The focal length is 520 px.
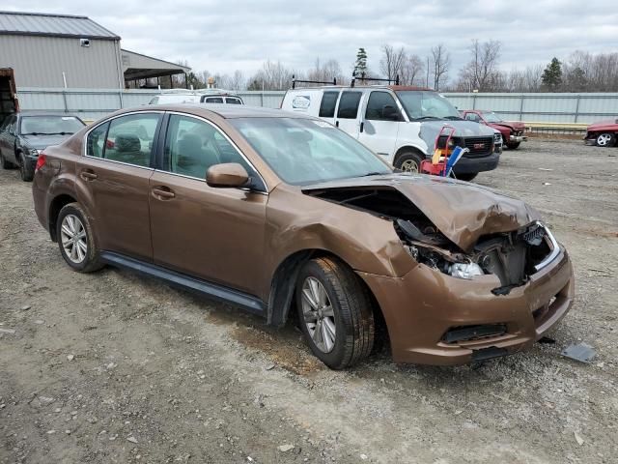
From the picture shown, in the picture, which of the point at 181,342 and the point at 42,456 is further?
the point at 181,342

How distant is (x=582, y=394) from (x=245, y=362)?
2.13m

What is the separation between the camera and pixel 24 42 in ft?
92.4

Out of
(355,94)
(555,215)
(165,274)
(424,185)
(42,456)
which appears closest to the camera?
(42,456)

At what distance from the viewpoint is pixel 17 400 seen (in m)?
3.19

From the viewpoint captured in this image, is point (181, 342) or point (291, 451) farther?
point (181, 342)

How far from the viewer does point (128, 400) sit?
10.4 feet

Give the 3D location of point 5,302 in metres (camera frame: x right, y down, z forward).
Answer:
(-2.73, 0.63, 4.71)

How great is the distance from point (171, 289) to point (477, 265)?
296cm

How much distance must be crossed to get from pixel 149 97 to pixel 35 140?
1354 cm

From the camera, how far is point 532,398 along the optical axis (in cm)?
313

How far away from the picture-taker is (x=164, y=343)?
389 centimetres

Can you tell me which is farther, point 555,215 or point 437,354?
point 555,215

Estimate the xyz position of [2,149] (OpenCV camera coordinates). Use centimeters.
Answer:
(-788, -212, 1348)

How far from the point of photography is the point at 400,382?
10.9ft

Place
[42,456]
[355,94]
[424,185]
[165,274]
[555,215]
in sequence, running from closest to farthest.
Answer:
[42,456] → [424,185] → [165,274] → [555,215] → [355,94]

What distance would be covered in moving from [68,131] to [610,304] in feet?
39.0

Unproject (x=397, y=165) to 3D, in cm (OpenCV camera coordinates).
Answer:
(176, -132, 1045)

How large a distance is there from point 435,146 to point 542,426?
7483 millimetres

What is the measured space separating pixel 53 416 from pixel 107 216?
2.13 meters

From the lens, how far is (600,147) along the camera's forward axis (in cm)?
2027

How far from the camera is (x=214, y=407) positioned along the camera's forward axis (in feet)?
10.1

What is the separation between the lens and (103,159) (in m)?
4.89
